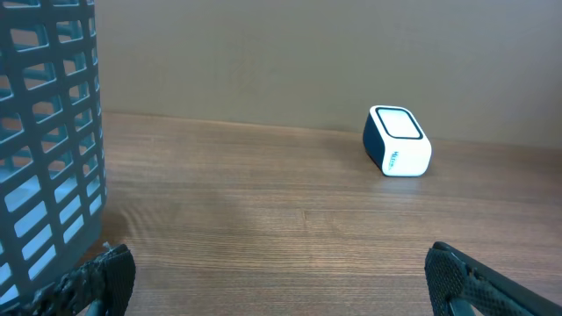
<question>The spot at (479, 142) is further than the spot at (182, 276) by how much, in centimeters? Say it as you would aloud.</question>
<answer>Forty centimetres.</answer>
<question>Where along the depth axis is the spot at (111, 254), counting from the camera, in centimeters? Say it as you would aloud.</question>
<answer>Eight centimetres.</answer>
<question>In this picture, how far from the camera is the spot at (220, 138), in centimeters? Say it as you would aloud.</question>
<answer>Fifty-four centimetres.</answer>
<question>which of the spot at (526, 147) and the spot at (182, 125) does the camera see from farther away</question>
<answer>The spot at (526, 147).</answer>
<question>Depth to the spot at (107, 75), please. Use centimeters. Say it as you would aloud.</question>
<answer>Fifty-five centimetres.</answer>
